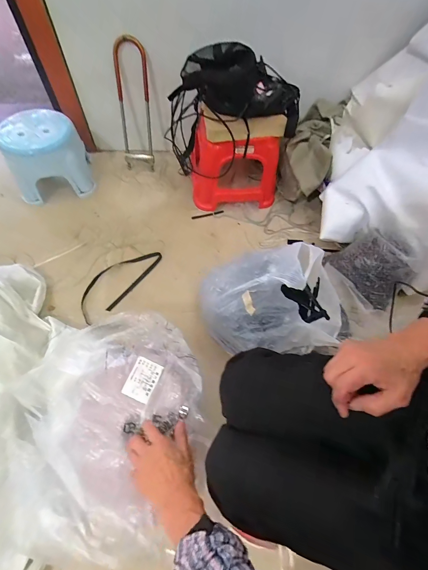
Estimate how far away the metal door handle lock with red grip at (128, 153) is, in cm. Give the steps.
Edge pixels: (127, 34), (141, 161)
Actual span: about 44.6 cm
Apparent span = sqrt((141 - 127)^2 + (161 - 34)^2) = 128 px
Focal length: about 270 px
Distance = focal length * actual span / apparent span = 270 * 44.6 / 128 = 94.1 cm
